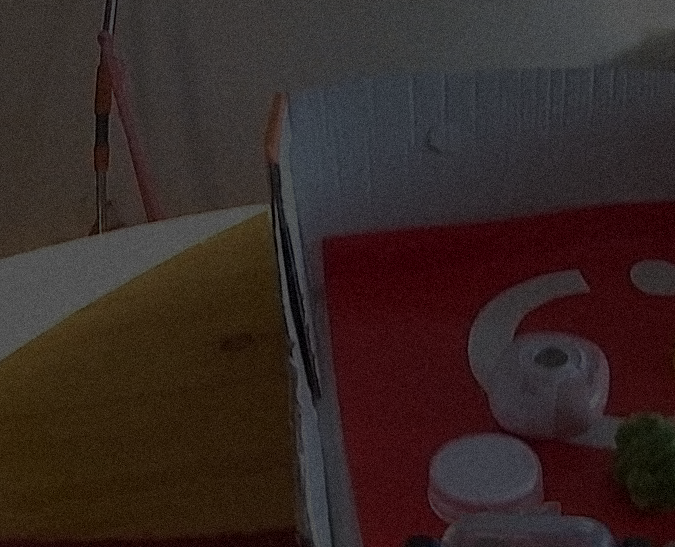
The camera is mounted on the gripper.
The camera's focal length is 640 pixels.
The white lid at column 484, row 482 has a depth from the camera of 19.5cm.
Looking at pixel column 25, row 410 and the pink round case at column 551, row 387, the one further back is pixel column 25, row 410.
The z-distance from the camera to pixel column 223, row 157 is 136.3cm.
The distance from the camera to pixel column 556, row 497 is 19.8cm.
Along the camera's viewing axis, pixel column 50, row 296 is 40.4cm out.
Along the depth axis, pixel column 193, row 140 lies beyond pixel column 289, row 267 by 111.8cm.
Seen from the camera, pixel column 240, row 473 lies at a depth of 24.4cm.
